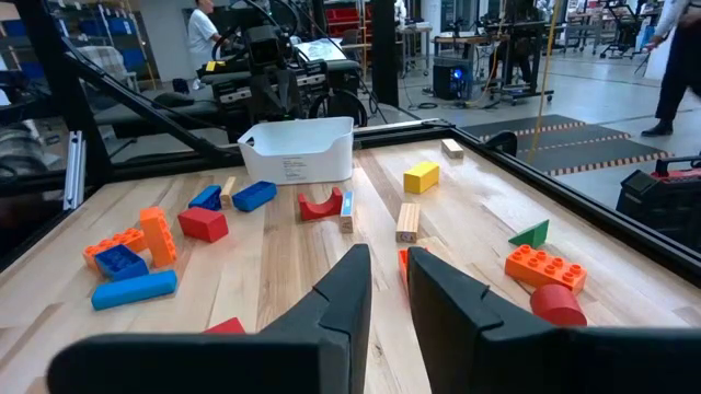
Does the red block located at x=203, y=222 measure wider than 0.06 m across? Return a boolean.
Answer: False
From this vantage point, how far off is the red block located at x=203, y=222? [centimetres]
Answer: Close to 45.0 cm.
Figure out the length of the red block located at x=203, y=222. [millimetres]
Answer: Looks like 68 mm.
